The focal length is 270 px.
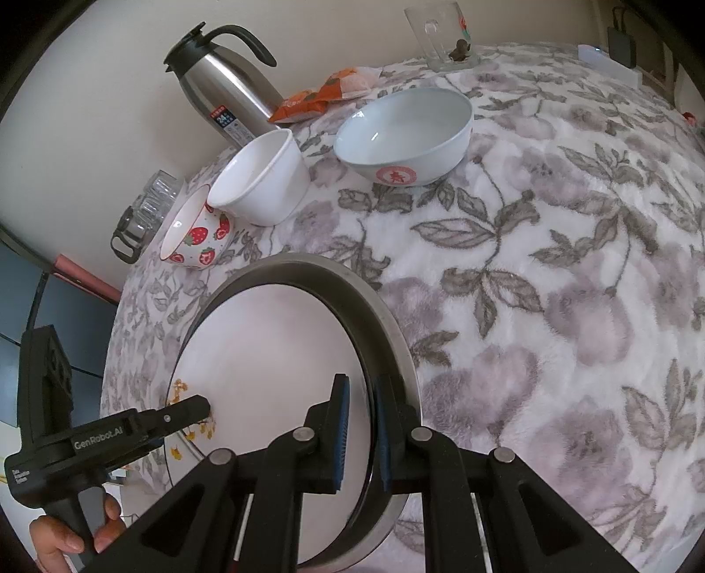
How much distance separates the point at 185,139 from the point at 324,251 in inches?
24.72

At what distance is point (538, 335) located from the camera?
127 millimetres

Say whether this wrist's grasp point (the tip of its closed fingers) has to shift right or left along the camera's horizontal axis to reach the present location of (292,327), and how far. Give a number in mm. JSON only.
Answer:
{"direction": "left", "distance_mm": 41}

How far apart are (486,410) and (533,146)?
8.45 inches

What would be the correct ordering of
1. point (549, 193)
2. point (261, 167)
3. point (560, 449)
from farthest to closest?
point (261, 167), point (549, 193), point (560, 449)

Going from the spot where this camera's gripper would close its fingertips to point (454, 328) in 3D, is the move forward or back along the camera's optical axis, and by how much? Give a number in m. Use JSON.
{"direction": "forward", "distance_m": 0.024}

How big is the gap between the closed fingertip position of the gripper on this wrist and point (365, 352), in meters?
0.017

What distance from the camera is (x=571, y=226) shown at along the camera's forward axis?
0.439 ft

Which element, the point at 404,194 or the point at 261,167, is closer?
the point at 404,194

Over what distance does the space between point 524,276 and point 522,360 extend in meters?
0.052

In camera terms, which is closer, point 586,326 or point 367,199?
point 586,326

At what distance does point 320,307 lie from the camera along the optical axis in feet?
0.501

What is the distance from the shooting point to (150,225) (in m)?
0.507

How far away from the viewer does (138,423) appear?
110 mm

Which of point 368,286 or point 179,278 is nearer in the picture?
point 368,286

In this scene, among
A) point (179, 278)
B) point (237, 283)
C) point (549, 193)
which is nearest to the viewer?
point (549, 193)

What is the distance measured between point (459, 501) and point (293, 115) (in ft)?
1.572

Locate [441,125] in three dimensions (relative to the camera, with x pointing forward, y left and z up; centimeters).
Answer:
(18.3, -7.1, 15.7)

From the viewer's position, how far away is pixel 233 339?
184 mm

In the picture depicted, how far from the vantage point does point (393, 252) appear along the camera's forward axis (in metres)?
0.191

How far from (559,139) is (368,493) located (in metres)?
0.299

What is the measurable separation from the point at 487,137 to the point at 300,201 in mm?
200

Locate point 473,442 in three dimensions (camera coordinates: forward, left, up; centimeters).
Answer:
(12.5, -6.3, -7.1)

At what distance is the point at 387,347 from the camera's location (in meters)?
0.133

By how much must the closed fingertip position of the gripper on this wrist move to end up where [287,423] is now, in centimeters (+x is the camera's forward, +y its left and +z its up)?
(2.3, 4.4, -3.2)

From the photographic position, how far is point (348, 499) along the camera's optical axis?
0.108 meters

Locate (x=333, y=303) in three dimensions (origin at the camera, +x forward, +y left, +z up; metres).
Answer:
(0.157, 0.014, 0.004)
